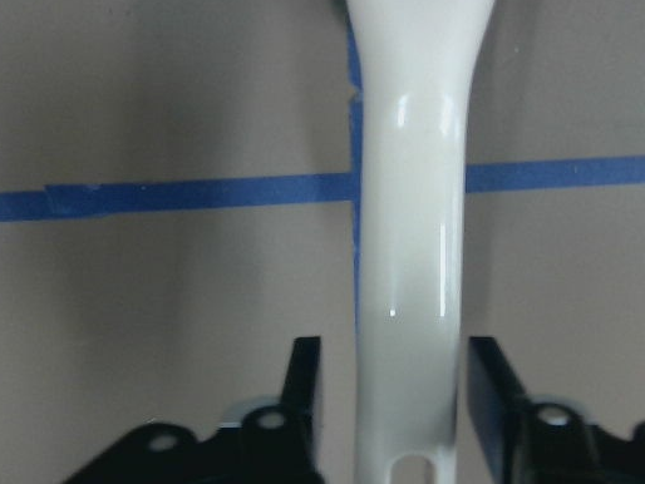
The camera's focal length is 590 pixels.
[INFO] real distance point (545, 13) to point (353, 74): 6 centimeters
[INFO] greater camera distance (point (541, 405), point (106, 226)): point (106, 226)
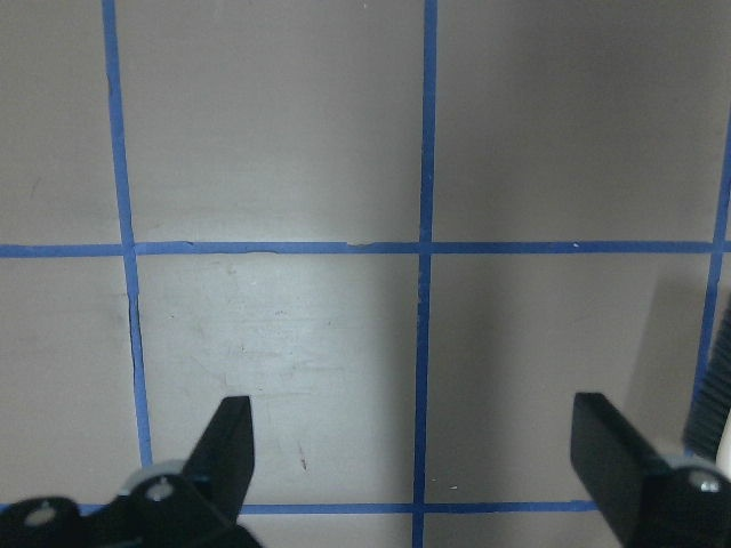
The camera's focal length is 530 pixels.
[INFO] real distance point (78, 300) to point (160, 484): 39 centimeters
[INFO] greater camera distance (point (160, 484), point (104, 371)): point (104, 371)
